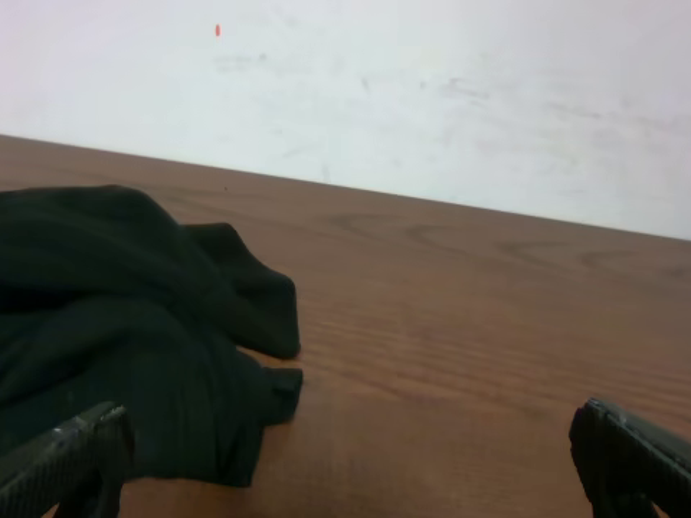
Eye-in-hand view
[request] So how far away from us is the spot at pixel (533, 148) in this picture? [meters]
[reply] Roughly 0.573m
[request] Seen from the camera, which is farther off, the spot at pixel (533, 91) or the spot at pixel (521, 366)?
[reply] The spot at pixel (533, 91)
[request] Distance, the spot at pixel (533, 91) to the spot at pixel (533, 148)? [meters]
[reply] Roughly 0.070m
[request] Camera distance of the spot at pixel (231, 97)? [meters]
[reply] Roughly 0.571m
[request] Find the distance between the spot at pixel (0, 102) and the camera. [meters]
[reply] Roughly 0.598m
[request] What's the distance from my viewpoint to the spot at pixel (616, 321)? [meters]
[reply] Roughly 0.434m
[request] I want to know how far the spot at pixel (0, 102) is from the spot at pixel (521, 366). [meters]
[reply] Roughly 0.684m
[request] Camera distance of the spot at pixel (163, 28)? [meters]
[reply] Roughly 0.538m
